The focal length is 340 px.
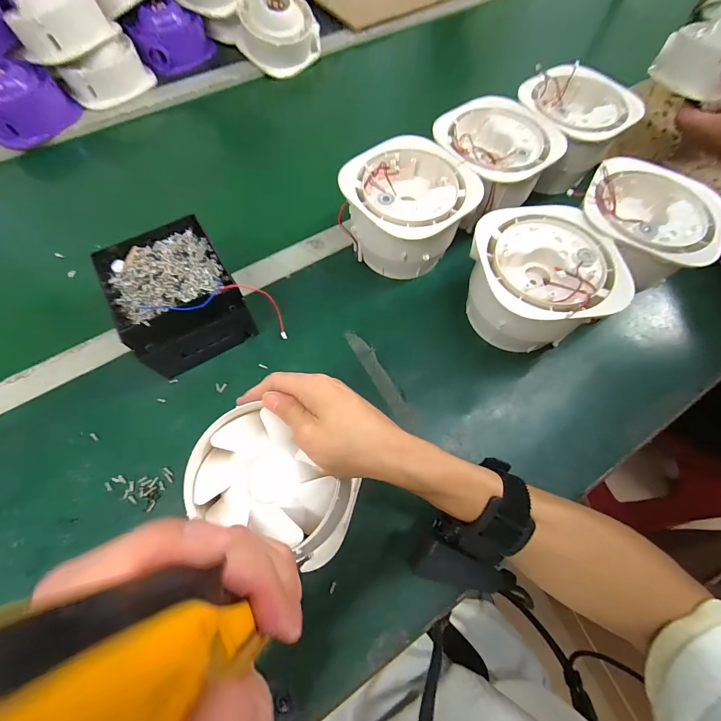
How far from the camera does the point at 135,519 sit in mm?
323

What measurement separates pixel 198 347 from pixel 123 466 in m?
0.139

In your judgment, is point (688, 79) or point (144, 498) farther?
point (688, 79)

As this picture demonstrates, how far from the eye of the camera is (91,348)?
1.299 ft

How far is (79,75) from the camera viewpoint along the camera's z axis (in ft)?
1.817

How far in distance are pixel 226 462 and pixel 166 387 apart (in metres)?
0.152

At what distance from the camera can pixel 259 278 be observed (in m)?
0.433

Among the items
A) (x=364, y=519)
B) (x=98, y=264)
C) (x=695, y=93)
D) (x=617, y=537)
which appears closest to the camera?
(x=617, y=537)

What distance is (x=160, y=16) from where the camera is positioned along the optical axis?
0.604 meters

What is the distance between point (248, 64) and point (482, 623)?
3.245 feet

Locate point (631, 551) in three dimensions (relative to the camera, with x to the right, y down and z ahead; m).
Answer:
(0.179, 0.127, 0.226)

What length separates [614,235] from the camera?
35.6 centimetres

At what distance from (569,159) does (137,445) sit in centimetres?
63.9

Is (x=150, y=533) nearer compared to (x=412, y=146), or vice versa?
(x=150, y=533)

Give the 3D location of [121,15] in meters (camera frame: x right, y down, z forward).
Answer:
(-0.406, -0.587, 0.582)

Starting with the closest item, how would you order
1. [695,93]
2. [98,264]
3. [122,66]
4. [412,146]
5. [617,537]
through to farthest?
1. [617,537]
2. [98,264]
3. [412,146]
4. [695,93]
5. [122,66]

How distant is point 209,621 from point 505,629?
1.599 feet

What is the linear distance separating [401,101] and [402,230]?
841 millimetres

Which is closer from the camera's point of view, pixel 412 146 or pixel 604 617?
pixel 604 617

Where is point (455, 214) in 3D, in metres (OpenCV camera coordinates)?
(0.101, -0.156, 0.366)

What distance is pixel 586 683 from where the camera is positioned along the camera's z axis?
1.246 feet

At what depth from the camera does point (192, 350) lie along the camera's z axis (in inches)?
14.56

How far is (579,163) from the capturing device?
0.472 meters
